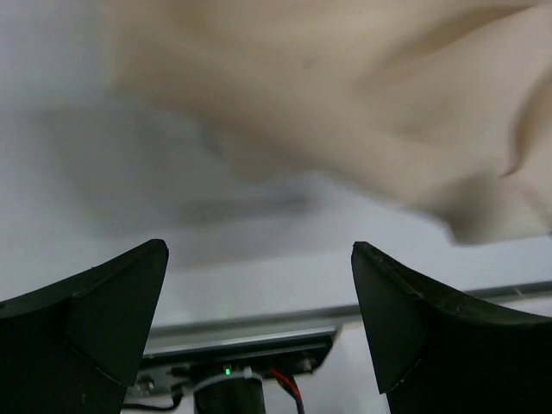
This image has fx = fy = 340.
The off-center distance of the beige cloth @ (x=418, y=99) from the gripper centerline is 69 millimetres to the right.
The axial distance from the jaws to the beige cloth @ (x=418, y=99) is 46 millimetres.
